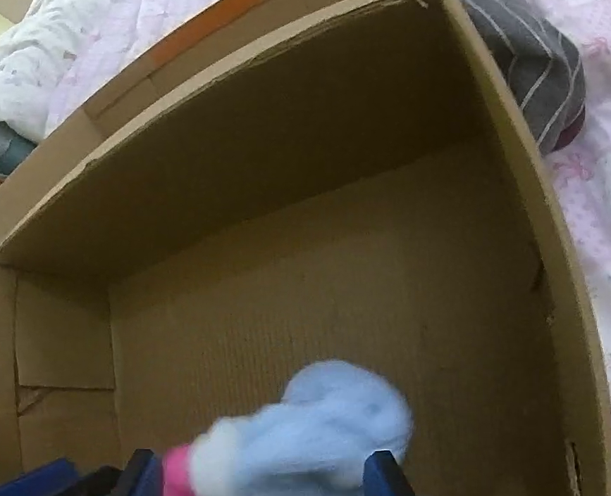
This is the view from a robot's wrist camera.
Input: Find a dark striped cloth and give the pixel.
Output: column 530, row 53
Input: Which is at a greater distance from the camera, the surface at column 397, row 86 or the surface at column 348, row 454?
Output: surface at column 397, row 86
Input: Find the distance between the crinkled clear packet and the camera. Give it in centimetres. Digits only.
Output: not in view
